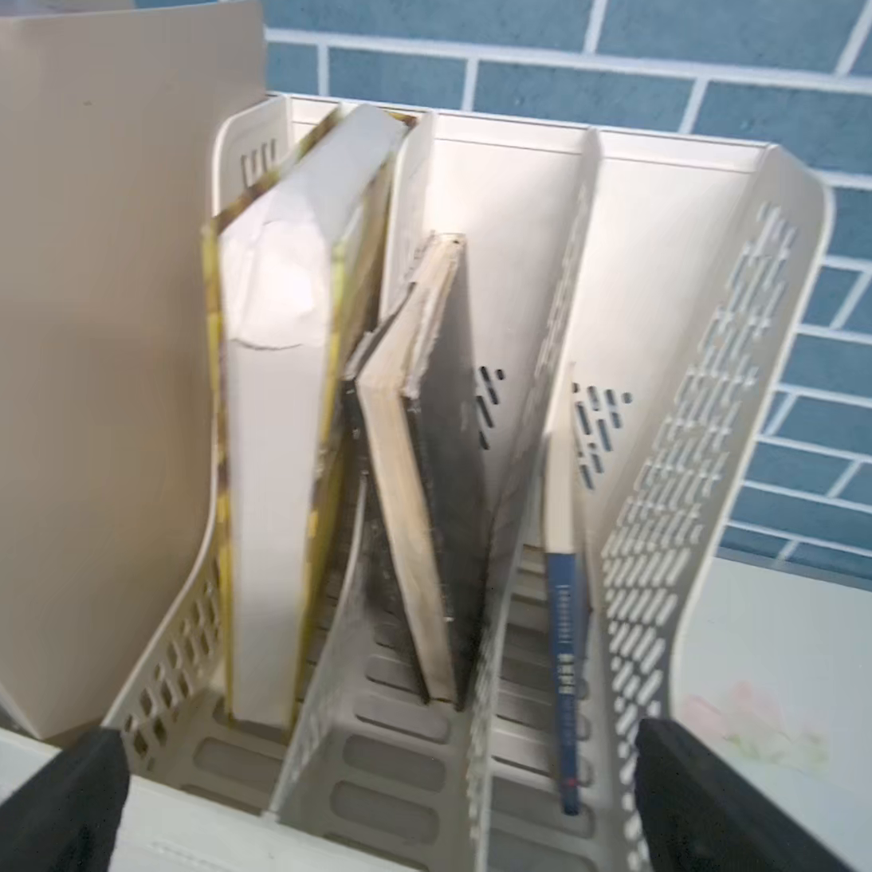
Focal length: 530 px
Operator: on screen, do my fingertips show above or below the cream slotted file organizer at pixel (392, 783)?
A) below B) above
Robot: B) above
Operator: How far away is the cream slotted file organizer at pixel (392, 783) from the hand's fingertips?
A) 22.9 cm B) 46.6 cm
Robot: A) 22.9 cm
